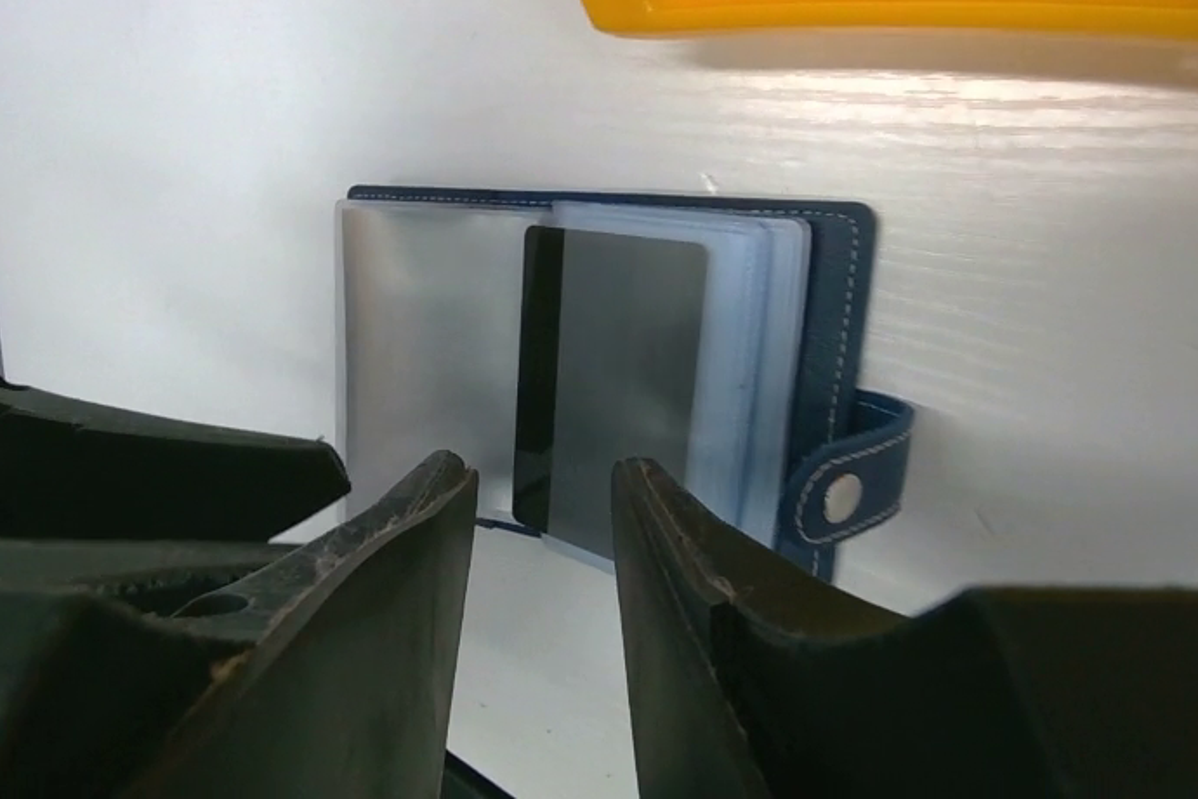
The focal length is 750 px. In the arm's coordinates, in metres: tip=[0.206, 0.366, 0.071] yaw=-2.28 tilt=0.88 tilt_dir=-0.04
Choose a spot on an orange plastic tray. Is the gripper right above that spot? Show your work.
Orange plastic tray: pixel (1155, 0)
Going straight down, the gripper lands at: (659, 418)
Gap right in the image: about 0.086 m
Gap up in the image: about 0.081 m
Image right, in the arm's axes = (cos(yaw), sin(yaw)) = (cos(-2.28), sin(-2.28)) = (-0.651, -0.759)
Image up, in the arm's axes = (-sin(yaw), cos(yaw)) = (0.759, -0.651)
Move = gap right * image right + gap up * image up = 0.086 * (-0.651, -0.759) + 0.081 * (0.759, -0.651) = (0.005, -0.118) m
Target = tip + move = (0.206, 0.366) + (0.005, -0.118) = (0.211, 0.248) m
Distance to move = sqrt(0.005^2 + (-0.118)^2) = 0.118 m
Lined up (within 0.02 m)? 0.118 >= 0.02, so no
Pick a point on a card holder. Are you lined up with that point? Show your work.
Card holder: pixel (848, 455)
Going straight down, the gripper lands at: (659, 418)
Gap right in the image: about 0.052 m
Gap up in the image: about 0.007 m (measured in the arm's xy plane; from this camera angle, the point appears below the landing spot)
Image right, in the arm's axes = (cos(yaw), sin(yaw)) = (cos(-2.28), sin(-2.28)) = (-0.651, -0.759)
Image up, in the arm's axes = (-sin(yaw), cos(yaw)) = (0.759, -0.651)
Move = gap right * image right + gap up * image up = 0.052 * (-0.651, -0.759) + 0.007 * (0.759, -0.651) = (-0.029, -0.044) m
Target = tip + move = (0.206, 0.366) + (-0.029, -0.044) = (0.177, 0.322) m
Distance to move = sqrt((-0.029)^2 + (-0.044)^2) = 0.053 m
Lined up (within 0.02 m)? 0.053 >= 0.02, so no
